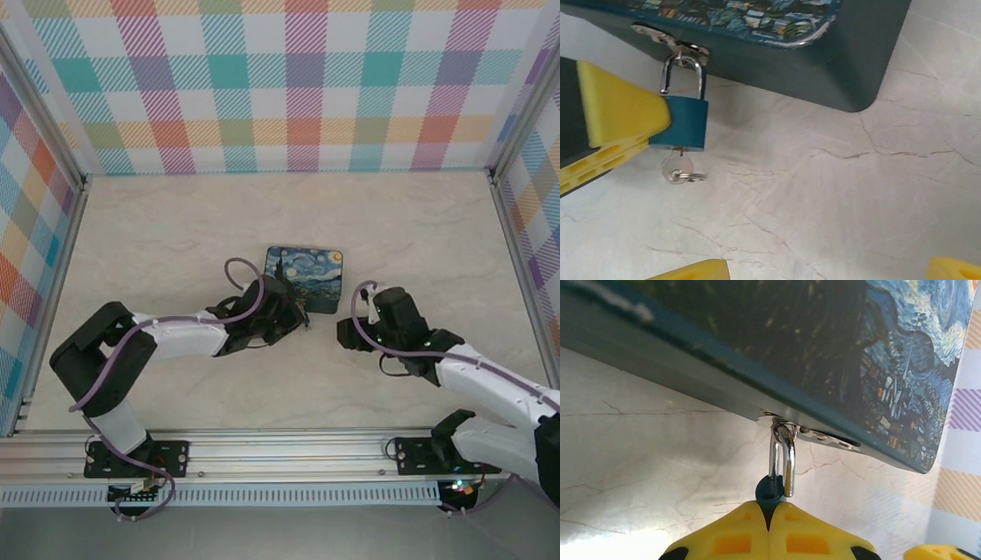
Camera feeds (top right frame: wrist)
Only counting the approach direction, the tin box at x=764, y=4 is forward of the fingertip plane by 6 centimetres.
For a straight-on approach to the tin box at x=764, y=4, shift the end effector 2 centimetres left and 6 centimetres up.
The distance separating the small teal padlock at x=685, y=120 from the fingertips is 11 centimetres.
